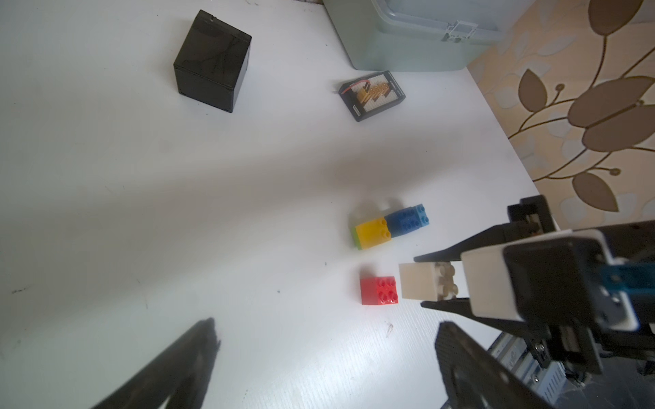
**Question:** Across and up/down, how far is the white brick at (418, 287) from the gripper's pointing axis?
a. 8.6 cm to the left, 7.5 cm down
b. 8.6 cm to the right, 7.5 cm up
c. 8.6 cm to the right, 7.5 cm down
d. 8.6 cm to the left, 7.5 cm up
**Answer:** c

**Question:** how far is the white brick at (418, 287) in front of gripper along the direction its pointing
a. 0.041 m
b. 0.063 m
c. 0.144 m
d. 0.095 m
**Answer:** d

